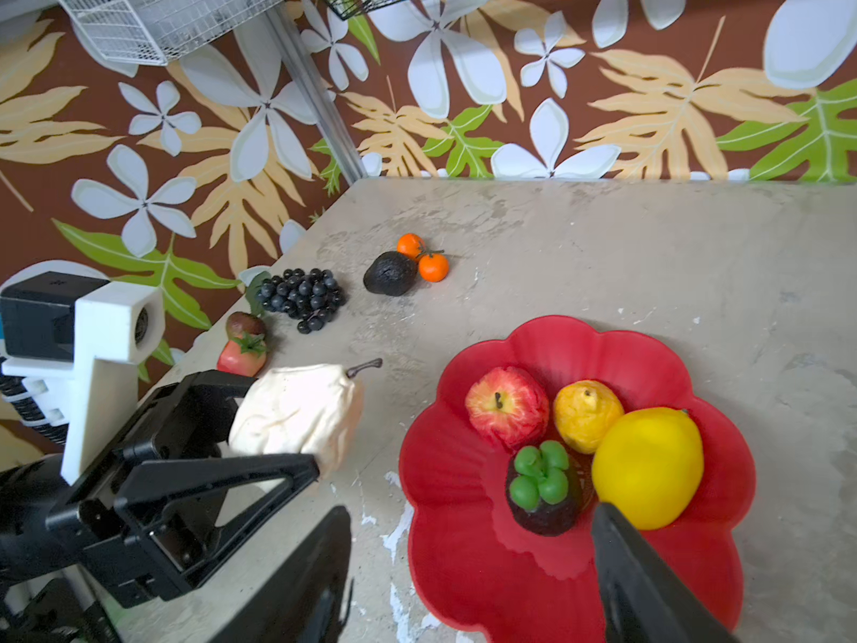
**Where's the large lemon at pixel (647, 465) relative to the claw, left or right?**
right

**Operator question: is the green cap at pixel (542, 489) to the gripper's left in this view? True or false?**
false

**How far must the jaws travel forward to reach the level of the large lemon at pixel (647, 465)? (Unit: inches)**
4.3 in

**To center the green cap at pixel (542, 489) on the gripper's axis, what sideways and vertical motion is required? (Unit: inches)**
right 2.1 in and down 5.0 in

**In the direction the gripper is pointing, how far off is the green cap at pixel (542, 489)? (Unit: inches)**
4.5 in

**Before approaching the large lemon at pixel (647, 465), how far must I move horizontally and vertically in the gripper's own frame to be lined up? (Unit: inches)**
right 4.8 in and down 3.9 in

